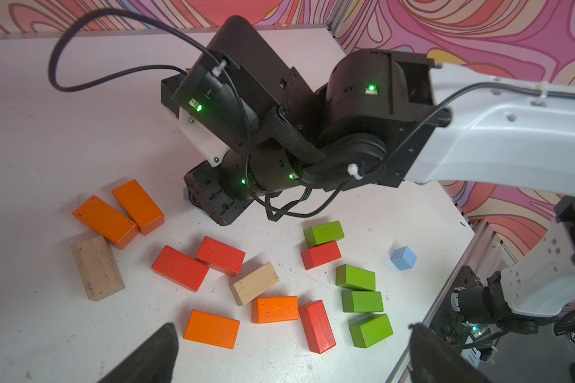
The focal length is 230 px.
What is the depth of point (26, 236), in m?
0.259
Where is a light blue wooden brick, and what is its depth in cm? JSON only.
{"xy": [403, 257], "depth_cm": 44.0}
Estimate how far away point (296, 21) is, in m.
0.674
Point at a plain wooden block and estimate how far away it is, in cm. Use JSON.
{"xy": [93, 253], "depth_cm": 25.4}
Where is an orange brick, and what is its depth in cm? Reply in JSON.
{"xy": [132, 197], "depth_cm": 29.3}
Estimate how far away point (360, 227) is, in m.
0.463
